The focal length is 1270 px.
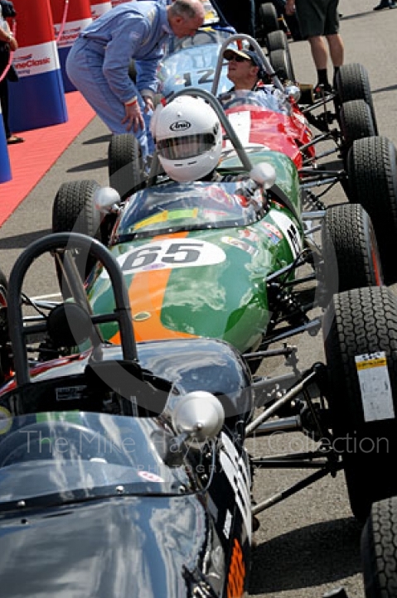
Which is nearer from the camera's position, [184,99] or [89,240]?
[89,240]

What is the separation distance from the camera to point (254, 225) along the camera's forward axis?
6.62m

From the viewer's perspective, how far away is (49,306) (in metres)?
6.17

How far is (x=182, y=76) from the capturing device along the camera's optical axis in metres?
11.0

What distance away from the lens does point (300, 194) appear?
7.85 meters

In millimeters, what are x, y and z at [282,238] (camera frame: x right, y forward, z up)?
(444, 6747, 319)

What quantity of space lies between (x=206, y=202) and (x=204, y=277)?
33.1 inches

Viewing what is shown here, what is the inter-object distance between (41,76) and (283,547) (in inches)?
447

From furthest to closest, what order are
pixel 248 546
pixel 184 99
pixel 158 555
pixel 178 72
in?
pixel 178 72, pixel 184 99, pixel 248 546, pixel 158 555

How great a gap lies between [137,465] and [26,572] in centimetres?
58

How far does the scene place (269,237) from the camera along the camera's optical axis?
6619 millimetres

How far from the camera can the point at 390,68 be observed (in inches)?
611

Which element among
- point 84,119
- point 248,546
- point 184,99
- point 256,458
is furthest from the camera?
point 84,119

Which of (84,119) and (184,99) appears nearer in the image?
(184,99)

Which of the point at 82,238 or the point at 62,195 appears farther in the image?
the point at 62,195

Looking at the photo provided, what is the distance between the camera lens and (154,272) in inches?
234

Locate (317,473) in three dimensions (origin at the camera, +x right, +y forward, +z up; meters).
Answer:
(0.45, 4.83, -0.66)

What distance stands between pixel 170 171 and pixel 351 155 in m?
1.23

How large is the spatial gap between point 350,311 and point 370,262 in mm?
1337

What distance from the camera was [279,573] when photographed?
461 cm

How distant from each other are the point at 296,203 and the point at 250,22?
896 cm

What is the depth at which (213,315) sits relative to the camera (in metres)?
5.67

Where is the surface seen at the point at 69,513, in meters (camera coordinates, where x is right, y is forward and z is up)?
(-0.37, 3.59, -0.61)
